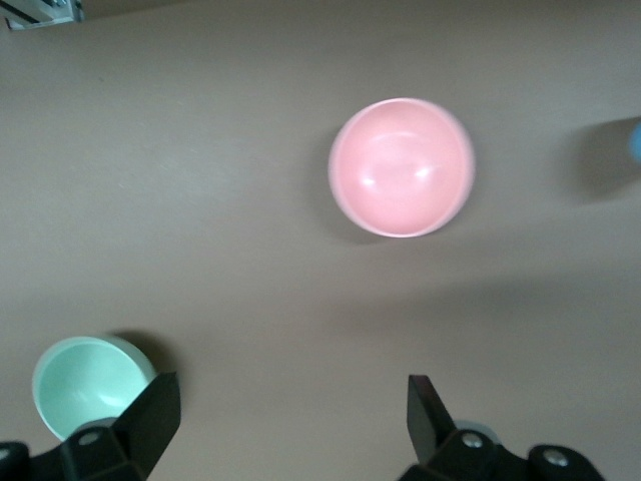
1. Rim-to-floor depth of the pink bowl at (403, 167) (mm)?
38 mm.
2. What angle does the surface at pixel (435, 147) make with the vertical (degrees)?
48 degrees.
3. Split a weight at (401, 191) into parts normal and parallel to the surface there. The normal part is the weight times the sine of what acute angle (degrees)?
82 degrees.
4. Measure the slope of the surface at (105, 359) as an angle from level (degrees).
17 degrees.
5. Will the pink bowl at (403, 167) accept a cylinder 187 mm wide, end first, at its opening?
No.
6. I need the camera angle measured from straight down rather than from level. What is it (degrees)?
8 degrees.
